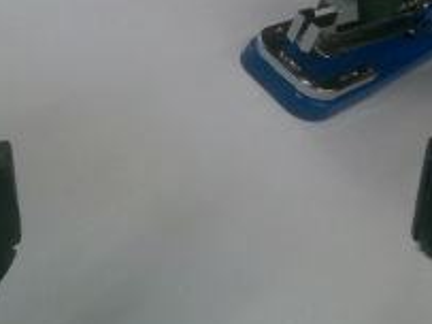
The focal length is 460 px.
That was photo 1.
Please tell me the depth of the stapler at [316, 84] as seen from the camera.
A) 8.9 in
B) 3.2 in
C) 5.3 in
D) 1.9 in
A)

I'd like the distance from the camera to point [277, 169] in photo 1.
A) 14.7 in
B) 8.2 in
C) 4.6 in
B)

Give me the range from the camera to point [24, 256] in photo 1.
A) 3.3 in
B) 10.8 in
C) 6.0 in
C)

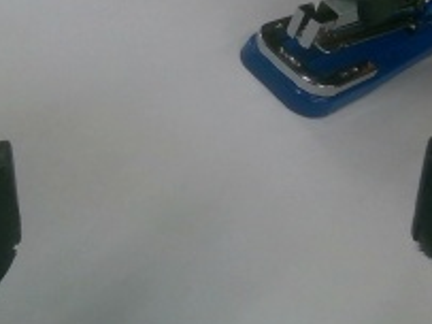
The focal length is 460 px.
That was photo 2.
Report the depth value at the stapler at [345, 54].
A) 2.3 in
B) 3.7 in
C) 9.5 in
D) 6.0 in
C)

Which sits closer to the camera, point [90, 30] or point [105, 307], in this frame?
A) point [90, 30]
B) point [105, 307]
B)

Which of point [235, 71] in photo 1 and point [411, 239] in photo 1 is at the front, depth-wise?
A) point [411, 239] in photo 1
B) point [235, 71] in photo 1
A)

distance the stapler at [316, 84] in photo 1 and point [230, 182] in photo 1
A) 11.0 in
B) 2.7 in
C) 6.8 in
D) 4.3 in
B)

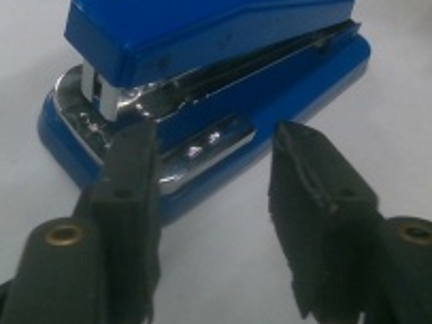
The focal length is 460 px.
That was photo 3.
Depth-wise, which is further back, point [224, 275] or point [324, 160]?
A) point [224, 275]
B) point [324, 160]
A)

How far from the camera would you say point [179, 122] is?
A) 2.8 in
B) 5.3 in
B)

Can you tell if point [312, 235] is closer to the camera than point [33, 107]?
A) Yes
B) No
A)

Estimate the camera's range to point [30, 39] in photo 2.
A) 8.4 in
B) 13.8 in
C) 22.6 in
A)

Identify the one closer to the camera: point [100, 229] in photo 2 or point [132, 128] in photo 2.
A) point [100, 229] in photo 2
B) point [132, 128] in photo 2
A)

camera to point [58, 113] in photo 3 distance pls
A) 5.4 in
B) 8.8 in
A)

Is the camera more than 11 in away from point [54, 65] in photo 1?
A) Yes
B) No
B)

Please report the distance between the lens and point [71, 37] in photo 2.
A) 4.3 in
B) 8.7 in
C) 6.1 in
B)

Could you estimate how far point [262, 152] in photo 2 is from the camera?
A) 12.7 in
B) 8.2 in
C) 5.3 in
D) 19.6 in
B)

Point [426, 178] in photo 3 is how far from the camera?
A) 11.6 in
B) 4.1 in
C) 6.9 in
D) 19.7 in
C)

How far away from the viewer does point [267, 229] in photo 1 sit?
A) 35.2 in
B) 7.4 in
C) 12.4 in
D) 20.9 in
B)

